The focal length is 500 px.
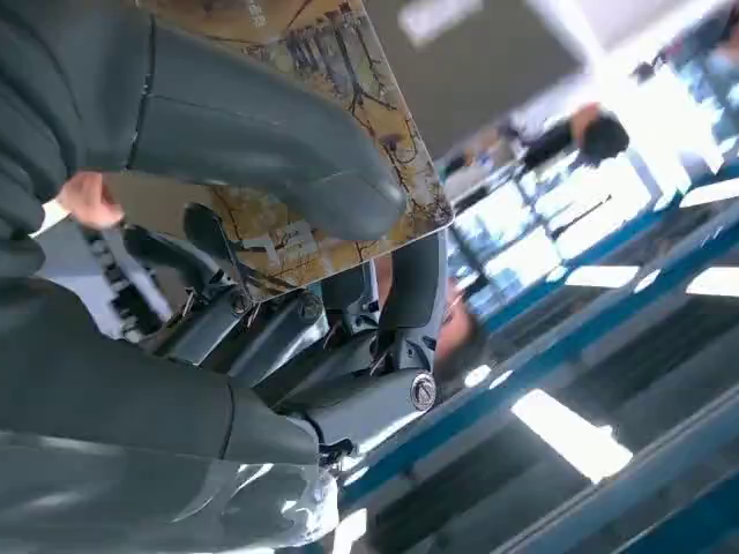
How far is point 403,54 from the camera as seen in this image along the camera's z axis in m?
0.370

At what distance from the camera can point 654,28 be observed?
494mm

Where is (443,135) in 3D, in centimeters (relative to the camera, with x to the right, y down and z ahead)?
(5.3, -10.0, 35.2)

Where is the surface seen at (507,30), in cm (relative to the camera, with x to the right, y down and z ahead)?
(10.2, -18.2, 36.4)

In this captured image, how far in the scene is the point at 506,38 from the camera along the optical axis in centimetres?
36.3

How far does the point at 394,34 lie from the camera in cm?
37.4

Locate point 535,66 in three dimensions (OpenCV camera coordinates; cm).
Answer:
(12.0, -15.2, 35.5)

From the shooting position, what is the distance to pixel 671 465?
202.6 cm

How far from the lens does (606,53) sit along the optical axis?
0.483 metres

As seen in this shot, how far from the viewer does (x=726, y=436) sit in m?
2.001

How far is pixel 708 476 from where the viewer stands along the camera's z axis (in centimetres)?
201.3

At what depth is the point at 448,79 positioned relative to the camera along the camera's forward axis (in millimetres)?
362
